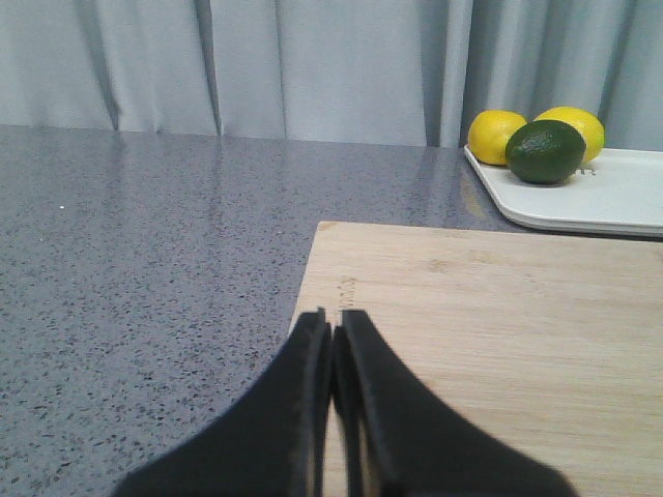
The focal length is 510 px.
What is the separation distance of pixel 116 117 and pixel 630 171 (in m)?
0.65

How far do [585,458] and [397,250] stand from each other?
17.4cm

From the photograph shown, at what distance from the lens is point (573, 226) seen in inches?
16.19

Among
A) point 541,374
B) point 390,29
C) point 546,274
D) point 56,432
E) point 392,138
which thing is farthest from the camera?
point 392,138

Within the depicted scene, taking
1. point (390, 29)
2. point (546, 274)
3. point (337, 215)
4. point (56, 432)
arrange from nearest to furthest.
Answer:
1. point (56, 432)
2. point (546, 274)
3. point (337, 215)
4. point (390, 29)

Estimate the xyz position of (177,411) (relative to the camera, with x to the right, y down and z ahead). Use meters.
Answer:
(-0.065, 0.079, 0.216)

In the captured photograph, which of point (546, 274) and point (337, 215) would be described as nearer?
point (546, 274)

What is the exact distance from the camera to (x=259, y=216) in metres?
0.43

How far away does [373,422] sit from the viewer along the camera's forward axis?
0.238 ft

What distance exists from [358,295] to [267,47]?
0.45m

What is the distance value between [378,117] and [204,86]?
0.23 metres

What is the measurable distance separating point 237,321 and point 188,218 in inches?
6.41

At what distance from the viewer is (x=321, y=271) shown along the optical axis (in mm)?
304

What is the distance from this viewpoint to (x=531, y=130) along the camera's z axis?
0.51 meters

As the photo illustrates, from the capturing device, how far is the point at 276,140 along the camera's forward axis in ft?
2.25

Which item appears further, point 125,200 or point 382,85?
point 382,85

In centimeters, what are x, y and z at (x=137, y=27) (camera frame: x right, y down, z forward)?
(-24.2, -24.6, 63.6)

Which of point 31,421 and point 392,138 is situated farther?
point 392,138

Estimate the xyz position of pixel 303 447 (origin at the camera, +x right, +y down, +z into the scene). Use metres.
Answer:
(-0.004, 0.029, 0.066)

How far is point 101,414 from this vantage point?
0.21m

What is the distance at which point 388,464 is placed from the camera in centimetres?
6.2

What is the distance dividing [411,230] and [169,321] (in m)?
0.18

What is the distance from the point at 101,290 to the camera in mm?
308
